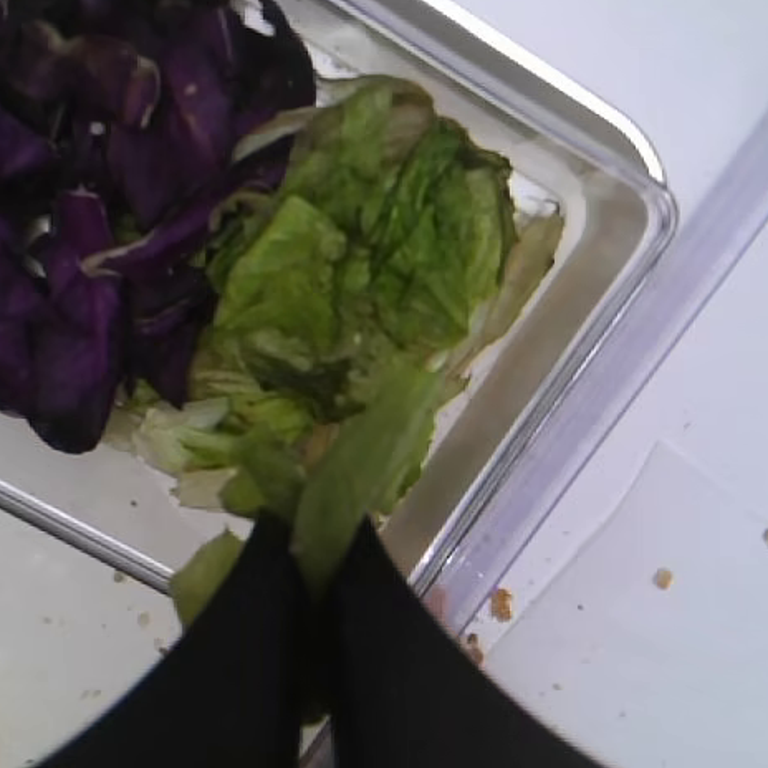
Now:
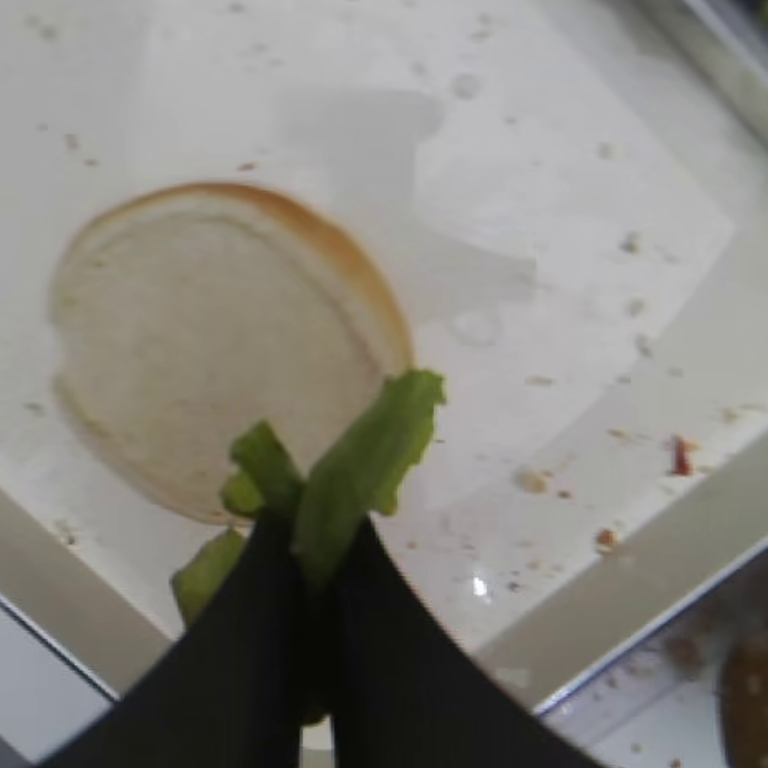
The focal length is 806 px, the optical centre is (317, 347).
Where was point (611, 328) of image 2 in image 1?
[129, 640]
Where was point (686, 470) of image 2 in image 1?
hidden
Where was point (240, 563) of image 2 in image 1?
on the gripper
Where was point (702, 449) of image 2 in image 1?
hidden
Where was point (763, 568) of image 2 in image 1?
out of view
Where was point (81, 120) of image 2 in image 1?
out of view
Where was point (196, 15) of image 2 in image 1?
out of view
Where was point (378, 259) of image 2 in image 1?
out of view
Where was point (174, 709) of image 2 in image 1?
on the gripper
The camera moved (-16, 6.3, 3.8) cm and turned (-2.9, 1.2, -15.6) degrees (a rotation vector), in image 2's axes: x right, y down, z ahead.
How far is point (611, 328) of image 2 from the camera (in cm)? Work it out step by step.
Match in image 1: (129, 640)
Lens distortion: small
Without the rotation = (129, 640) rotated by (2.9, -1.2, 15.6) degrees = (48, 534)
Shift in x = 48 - 611 = -563 px
Pixels from centre = 48 - 317 = -269 px
Depth = (focal length * move right - pixels from centre * move ahead) / shift = (806 * (-16) - (-269) * 3.8) / (-563) = (-12896 - (-1022.2)) / (-563) = -11873.8 / (-563) = 21.1 cm
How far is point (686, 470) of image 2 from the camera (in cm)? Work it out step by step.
Match in image 1: hidden, so can't triangulate
Depth by eye: about 22.2 cm
